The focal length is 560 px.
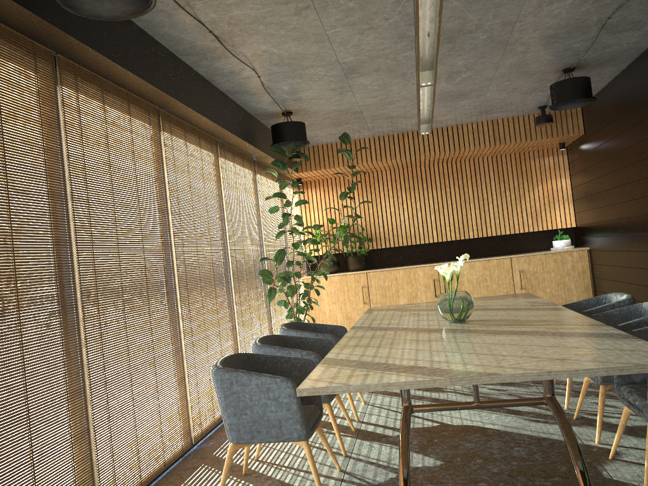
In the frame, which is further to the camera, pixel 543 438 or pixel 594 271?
pixel 594 271

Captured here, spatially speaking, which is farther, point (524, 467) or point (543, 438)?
point (543, 438)

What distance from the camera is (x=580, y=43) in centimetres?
583

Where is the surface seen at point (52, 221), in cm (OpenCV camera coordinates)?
(-165, -13, 342)

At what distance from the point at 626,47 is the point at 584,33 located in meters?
0.93

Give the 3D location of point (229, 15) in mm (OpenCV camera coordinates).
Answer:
(-727, -1749, 4314)

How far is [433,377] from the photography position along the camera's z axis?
107 inches

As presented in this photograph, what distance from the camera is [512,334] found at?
3685 mm

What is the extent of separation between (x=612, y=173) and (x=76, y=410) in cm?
728

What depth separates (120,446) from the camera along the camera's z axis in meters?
3.87

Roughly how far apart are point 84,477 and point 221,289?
2.84 m

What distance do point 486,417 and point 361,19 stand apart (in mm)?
3603

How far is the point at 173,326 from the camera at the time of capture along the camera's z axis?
15.9 feet

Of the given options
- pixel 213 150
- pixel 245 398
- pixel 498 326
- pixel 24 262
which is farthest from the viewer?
pixel 213 150

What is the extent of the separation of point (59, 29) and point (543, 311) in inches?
160

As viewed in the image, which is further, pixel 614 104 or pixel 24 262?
pixel 614 104

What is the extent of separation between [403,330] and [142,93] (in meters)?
2.86

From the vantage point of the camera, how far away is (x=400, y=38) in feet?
16.9

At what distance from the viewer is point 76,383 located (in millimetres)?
3470

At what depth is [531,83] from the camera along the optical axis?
23.4ft

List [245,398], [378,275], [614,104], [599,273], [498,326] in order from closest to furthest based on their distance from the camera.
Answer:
1. [245,398]
2. [498,326]
3. [614,104]
4. [599,273]
5. [378,275]

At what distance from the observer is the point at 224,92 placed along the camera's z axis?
6158 millimetres

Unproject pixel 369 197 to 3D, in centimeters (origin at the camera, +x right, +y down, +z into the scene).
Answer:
(85, -86, 1051)
